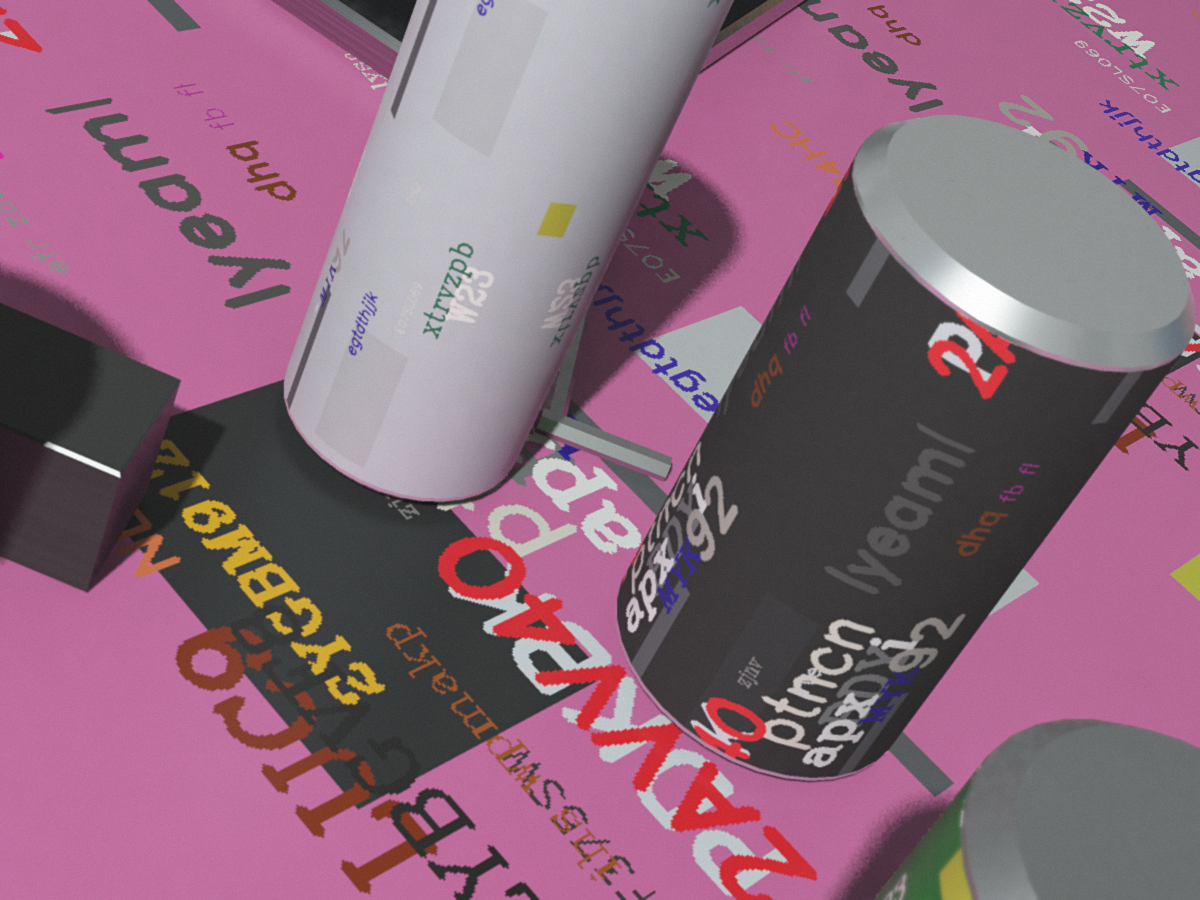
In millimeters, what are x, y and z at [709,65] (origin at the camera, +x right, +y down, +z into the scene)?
(33, -116, 598)

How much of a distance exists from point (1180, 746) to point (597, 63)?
0.163 m

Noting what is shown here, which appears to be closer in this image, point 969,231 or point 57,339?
point 969,231

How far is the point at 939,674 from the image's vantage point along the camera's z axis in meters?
0.384

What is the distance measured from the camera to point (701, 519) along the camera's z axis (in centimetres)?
37.4

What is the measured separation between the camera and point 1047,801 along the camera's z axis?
0.219m

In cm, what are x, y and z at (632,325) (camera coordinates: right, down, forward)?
(0.8, -3.1, 48.8)

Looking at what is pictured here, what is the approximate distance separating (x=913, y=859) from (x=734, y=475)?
0.461 ft

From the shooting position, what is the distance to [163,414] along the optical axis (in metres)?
0.365

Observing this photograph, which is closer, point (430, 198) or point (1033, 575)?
point (430, 198)

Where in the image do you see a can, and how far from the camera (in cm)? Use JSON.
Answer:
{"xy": [898, 442], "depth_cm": 33.6}

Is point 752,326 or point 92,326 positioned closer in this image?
point 92,326

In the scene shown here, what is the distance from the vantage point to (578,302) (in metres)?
0.387

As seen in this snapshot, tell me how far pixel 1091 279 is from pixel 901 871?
13.5 centimetres

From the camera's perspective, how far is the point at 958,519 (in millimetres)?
344

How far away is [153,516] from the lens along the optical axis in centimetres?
38.5

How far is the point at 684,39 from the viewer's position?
34.4 cm

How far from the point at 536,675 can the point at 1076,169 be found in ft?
0.465
